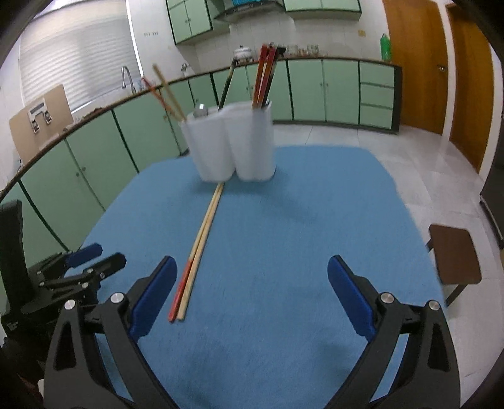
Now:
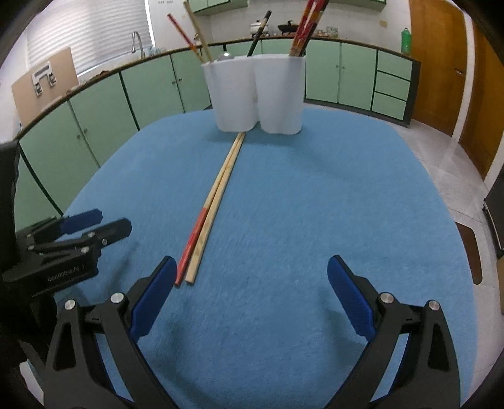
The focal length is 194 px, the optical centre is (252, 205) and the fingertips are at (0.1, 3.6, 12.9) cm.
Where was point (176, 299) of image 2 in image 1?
[171, 331]
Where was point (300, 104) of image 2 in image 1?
[272, 149]
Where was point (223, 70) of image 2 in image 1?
[197, 128]
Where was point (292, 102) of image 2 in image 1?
[263, 150]
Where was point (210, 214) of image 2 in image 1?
[194, 266]
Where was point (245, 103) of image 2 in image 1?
[221, 155]
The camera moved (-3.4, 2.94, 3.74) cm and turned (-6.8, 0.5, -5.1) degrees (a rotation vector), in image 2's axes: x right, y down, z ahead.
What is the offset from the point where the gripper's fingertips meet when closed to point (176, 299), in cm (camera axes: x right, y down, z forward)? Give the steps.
In image 1: (171, 331)
Lens distortion: too large to triangulate
Depth by eye ≈ 12.5 cm
Right of the camera ≈ -5.7 cm
Down from the camera ≈ 7.1 cm
Offset = (right, down, depth) - fingertips = (-5.7, 7.1, 12.5) - (0.1, 3.6, 12.9) = (-5.8, 3.5, -0.4) cm
Between the fingers? no
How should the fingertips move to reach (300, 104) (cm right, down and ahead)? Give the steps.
In image 1: (272, 149)
Lens distortion: too large to triangulate
Depth by eye ≈ 24.2 cm
Right of the camera ≈ 6.9 cm
Down from the camera ≈ -14.3 cm
Offset = (right, down, depth) - fingertips = (6.9, -14.3, 24.2) - (0.1, 3.6, 12.9) = (6.8, -17.9, 11.3) cm
Between the fingers? no
